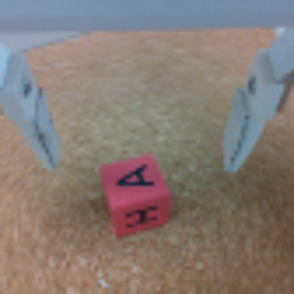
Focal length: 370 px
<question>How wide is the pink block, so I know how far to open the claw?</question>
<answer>31 millimeters.</answer>
